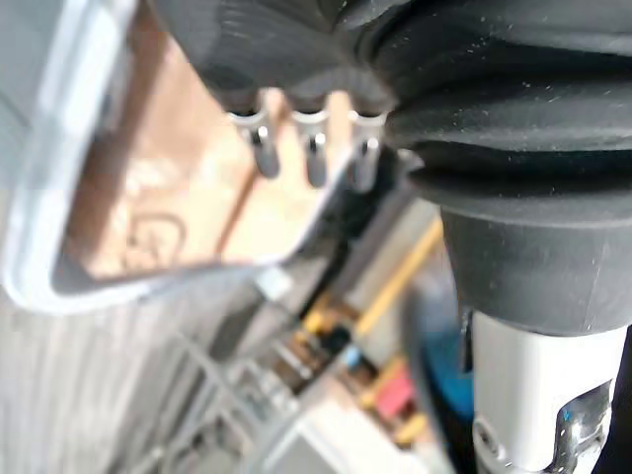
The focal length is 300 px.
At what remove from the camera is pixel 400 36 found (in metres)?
0.069

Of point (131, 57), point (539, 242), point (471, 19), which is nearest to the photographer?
point (471, 19)

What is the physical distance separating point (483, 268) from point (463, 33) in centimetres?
6.6

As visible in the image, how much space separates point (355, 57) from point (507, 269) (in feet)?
0.253

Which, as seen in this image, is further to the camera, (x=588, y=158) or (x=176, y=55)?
(x=176, y=55)

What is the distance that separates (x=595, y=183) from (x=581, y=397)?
8.5 cm

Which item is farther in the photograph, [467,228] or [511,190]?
[467,228]

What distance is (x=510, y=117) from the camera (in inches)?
2.47

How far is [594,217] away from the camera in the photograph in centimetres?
6.7

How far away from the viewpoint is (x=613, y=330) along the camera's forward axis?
0.301ft

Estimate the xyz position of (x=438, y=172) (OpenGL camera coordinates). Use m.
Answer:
(0.029, 0.019, -0.077)

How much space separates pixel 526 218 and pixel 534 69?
30mm

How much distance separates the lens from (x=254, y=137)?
0.528 feet

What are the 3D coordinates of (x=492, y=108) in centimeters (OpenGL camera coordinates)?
(3.5, 2.9, -6.4)

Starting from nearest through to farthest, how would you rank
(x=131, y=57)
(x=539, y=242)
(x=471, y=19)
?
(x=471, y=19), (x=539, y=242), (x=131, y=57)

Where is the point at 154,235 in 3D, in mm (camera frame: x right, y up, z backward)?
(-164, 10, -289)

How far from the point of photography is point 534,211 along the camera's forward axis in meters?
0.067

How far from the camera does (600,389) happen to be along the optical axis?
10.6 centimetres

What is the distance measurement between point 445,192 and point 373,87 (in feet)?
0.243

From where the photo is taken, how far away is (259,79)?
0.109 m

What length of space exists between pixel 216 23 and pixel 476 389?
0.517 feet

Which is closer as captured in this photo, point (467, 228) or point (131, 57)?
point (467, 228)

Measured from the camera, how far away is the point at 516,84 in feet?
0.201
